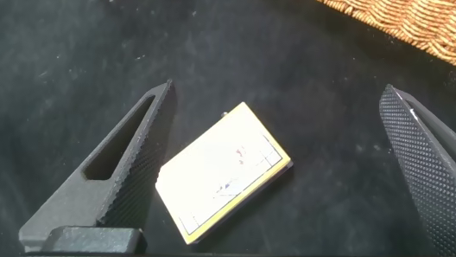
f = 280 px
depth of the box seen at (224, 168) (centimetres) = 21.5
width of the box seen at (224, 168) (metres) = 0.063
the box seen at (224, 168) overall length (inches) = 3.8
